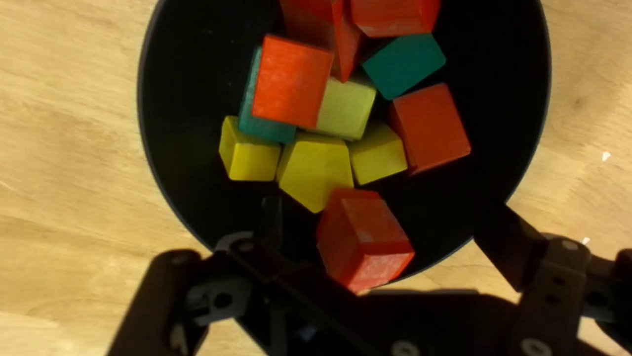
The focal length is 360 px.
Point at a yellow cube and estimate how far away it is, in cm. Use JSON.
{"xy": [249, 154], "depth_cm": 17.9}
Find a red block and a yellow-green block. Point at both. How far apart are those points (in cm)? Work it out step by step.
Red block: at (365, 248), depth ≈ 15.6 cm
Yellow-green block: at (376, 152), depth ≈ 18.3 cm
Difference across the image ≈ 4.4 cm
Depth difference = 18.3 - 15.6 = 2.7 cm
Distance = √(difference across the image² + depth difference²) = √(4.4² + 2.7²) = 5.2 cm
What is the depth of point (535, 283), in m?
0.092
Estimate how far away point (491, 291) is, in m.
0.288
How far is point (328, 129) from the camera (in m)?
0.177
